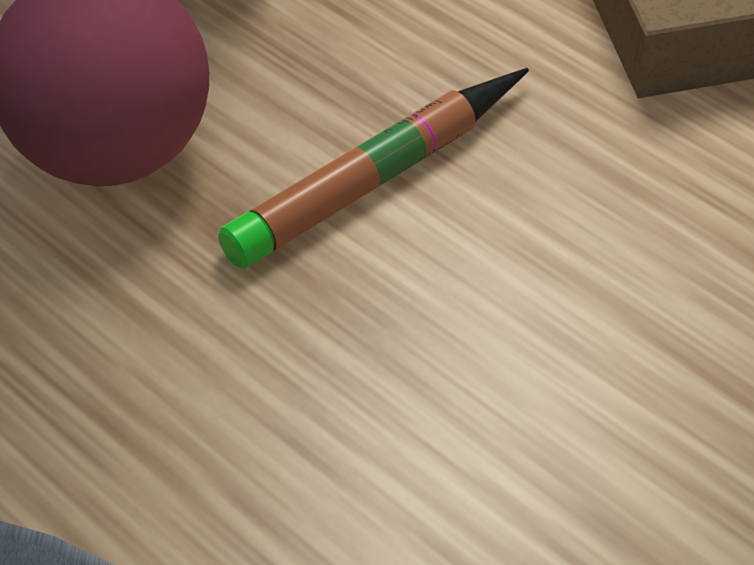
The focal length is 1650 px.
whether the point at (6, 80) is farther from the viewer than the point at (607, 21)
Answer in JSON.
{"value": false}
does the marker near (359, 171) sit further than 20 cm away from the lens
Answer in JSON.
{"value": true}
Based on this photo, what's the distance between the ball near (100, 85) and the marker near (359, 171), in cm? Answer in JSON.
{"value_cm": 7.1}
What is the true 3D distance from the point at (607, 21) to the point at (78, 240), in cm? Answer in JSON.
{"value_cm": 16.3}
From the viewpoint of this shot, is the point at (143, 112) under 80 cm away? Answer in JSON.
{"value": true}
Which is farther out, the point at (413, 150) or the point at (316, 511)? Answer in JSON.
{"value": "point at (413, 150)"}
I need to know: is the ball near (100, 85) over 30 cm from the camera? Answer in JSON.
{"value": true}
Camera-to-point at (78, 240) range, in cm? Answer in JSON.
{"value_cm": 42.8}
